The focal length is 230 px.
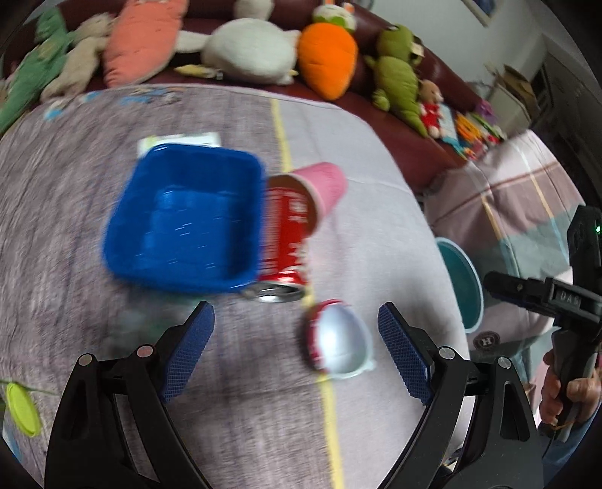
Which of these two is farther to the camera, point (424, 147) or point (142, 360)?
point (424, 147)

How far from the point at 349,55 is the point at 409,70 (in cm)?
26.5

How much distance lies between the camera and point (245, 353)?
0.17m

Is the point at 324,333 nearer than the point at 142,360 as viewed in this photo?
No

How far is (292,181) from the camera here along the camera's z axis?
0.21m

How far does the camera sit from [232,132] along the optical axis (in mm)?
316

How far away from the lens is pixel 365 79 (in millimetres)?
802

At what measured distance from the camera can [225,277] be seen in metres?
0.20

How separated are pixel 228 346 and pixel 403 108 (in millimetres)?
986

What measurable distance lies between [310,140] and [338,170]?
0.14 m

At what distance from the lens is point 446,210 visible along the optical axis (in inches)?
21.58

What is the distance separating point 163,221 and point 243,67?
452 mm

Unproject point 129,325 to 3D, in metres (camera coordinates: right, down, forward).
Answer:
(-0.140, 0.069, 0.150)

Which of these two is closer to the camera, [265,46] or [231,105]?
[231,105]

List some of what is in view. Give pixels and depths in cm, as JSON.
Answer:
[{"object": "pink paper cup", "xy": [326, 186], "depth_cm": 22.7}, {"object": "red soda can", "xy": [288, 241], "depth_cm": 18.2}, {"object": "blue plastic tray", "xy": [186, 222], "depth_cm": 21.7}]

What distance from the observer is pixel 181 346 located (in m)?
0.08

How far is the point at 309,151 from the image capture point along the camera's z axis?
34.4 centimetres

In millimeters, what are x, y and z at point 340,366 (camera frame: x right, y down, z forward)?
(40, 108, 180)
